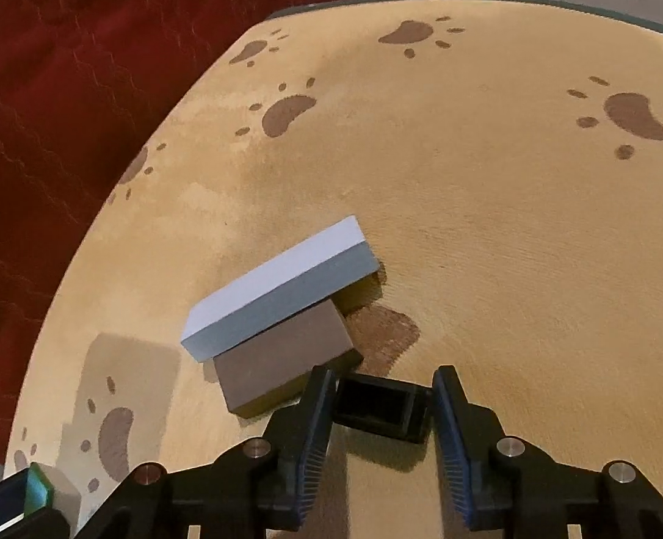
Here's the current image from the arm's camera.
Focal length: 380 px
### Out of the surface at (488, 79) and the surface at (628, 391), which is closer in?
The surface at (628, 391).

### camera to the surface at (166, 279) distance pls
0.211 m.

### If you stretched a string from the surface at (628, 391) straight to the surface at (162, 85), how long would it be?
0.427 m.

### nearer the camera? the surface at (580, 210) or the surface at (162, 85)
The surface at (580, 210).

